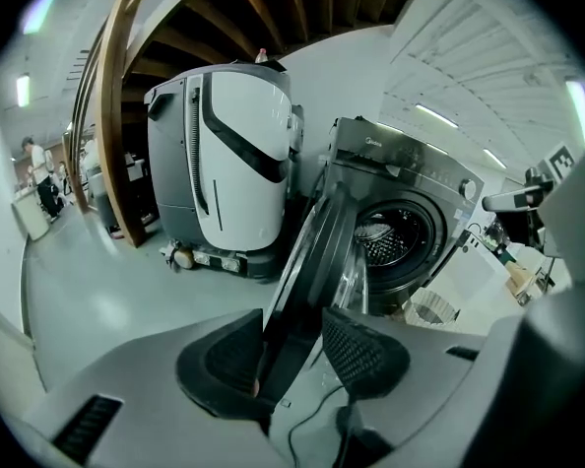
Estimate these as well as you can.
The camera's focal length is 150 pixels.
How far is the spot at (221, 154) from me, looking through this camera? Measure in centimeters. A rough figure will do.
51
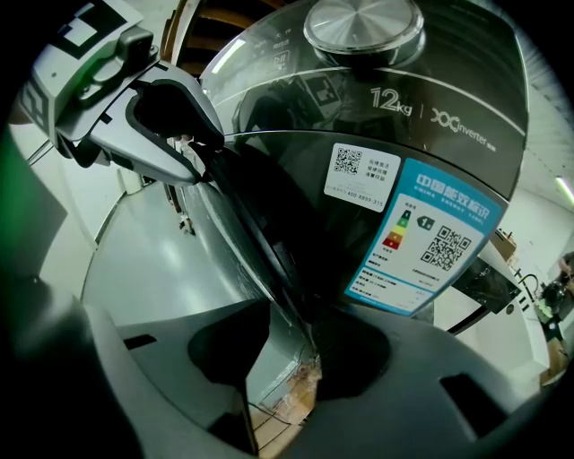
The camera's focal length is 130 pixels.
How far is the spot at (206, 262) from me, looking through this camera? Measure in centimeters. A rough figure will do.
101
